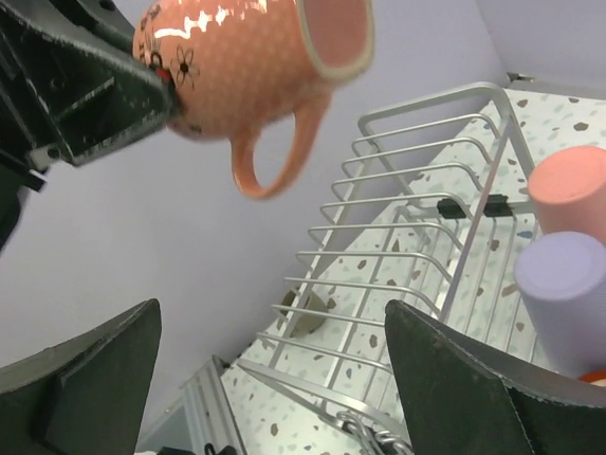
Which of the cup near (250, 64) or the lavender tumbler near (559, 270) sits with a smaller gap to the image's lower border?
the lavender tumbler
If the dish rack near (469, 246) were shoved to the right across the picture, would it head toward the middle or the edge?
the edge
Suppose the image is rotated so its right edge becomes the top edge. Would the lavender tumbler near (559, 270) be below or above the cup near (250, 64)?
above
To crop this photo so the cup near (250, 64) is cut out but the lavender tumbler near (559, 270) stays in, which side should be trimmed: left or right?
left
